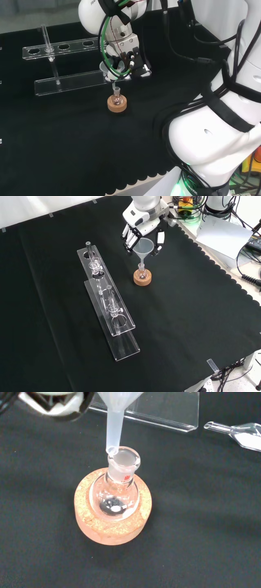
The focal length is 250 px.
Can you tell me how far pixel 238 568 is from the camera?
0.874 ft

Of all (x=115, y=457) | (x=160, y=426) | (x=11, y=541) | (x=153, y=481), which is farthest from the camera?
(x=160, y=426)

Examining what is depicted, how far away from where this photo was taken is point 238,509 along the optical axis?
305 mm

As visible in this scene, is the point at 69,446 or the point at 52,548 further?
the point at 69,446

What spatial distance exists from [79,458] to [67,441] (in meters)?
0.03

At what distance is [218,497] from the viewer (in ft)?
1.01

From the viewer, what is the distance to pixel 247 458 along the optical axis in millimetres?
352

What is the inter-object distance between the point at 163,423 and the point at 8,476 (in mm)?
214

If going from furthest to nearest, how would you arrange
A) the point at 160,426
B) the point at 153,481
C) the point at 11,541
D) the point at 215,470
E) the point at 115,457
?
the point at 160,426 > the point at 215,470 > the point at 153,481 > the point at 11,541 > the point at 115,457

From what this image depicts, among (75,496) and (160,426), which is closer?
(75,496)

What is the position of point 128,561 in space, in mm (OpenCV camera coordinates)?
(-3, 71, 250)

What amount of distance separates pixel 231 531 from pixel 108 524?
0.15m

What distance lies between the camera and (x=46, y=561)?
0.779 feet

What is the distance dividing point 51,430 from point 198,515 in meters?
0.21

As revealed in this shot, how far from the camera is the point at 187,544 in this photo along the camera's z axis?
27.1 centimetres

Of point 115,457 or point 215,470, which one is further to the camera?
point 215,470

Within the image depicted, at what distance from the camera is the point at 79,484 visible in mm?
253

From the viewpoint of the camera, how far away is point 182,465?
0.33m

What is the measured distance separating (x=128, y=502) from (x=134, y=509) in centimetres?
1.1

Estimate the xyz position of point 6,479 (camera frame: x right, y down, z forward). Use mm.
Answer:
(-137, -12, 274)

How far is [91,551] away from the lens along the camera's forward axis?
9.81 inches

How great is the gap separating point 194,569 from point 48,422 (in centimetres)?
25.2

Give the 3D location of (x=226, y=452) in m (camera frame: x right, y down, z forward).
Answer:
(0.133, -0.052, 0.351)
